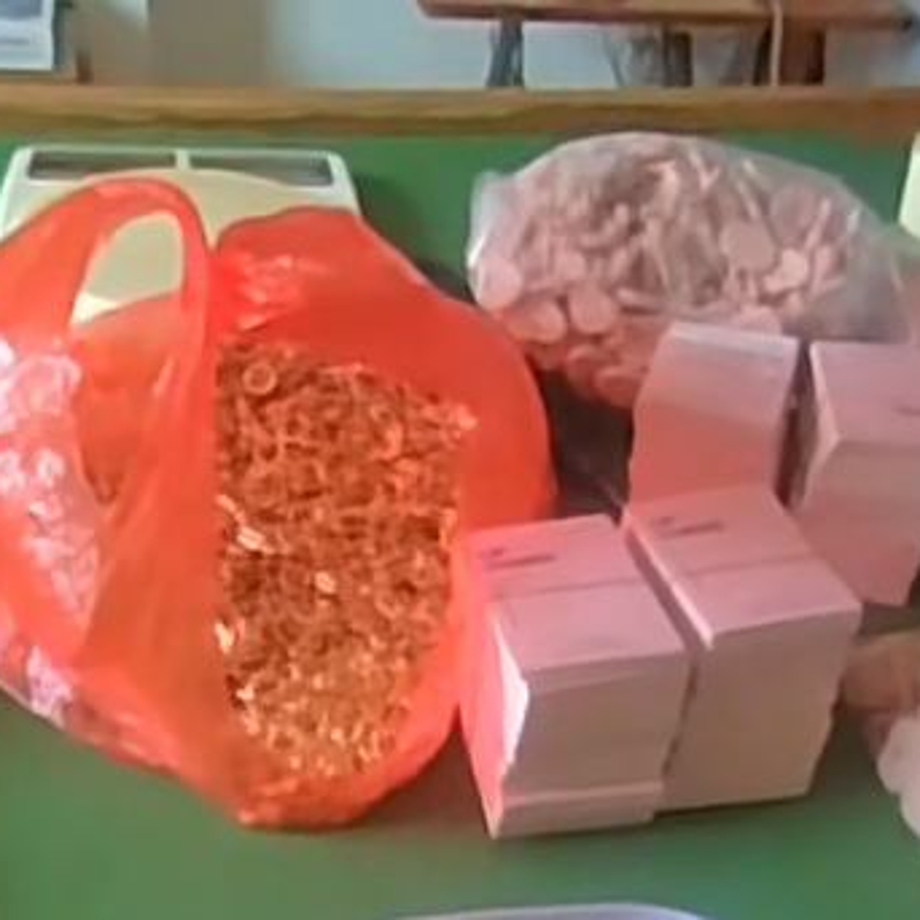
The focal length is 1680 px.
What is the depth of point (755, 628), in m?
0.483
